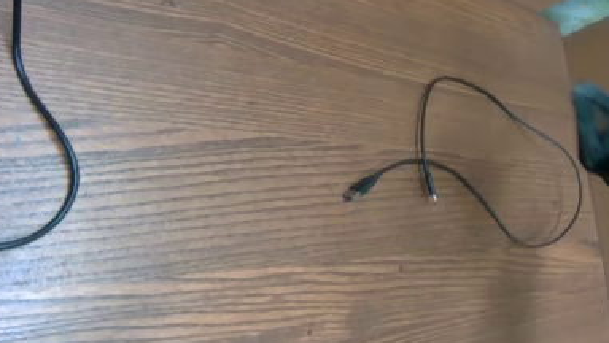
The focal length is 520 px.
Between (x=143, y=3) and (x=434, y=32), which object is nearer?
(x=143, y=3)

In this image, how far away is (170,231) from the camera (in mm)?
409

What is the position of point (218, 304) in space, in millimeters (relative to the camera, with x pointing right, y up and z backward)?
(-69, -108, -417)

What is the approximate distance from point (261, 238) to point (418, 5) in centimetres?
38.6

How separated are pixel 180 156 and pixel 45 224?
113mm

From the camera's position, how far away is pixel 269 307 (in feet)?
1.452

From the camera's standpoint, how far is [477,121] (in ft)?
2.226

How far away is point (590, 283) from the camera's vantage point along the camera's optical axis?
76.2 centimetres

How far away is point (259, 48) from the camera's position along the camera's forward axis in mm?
500

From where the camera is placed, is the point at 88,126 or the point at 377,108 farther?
the point at 377,108

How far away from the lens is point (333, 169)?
20.39 inches

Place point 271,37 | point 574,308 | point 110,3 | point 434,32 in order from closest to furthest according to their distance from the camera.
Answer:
point 110,3, point 271,37, point 434,32, point 574,308

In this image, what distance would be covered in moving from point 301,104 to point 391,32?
0.584ft

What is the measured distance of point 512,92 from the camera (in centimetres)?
74.7

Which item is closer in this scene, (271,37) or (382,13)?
(271,37)

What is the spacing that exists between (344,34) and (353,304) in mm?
288

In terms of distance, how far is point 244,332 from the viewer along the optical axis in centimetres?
42.4

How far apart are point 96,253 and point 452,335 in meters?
0.389

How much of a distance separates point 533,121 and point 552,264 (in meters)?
0.215

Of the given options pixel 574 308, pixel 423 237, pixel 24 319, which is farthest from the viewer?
pixel 574 308

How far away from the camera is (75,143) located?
0.385m

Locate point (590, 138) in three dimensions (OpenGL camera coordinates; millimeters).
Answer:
(263, 30, -462)

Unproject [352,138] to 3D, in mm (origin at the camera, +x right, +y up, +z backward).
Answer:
(50, 33, -541)
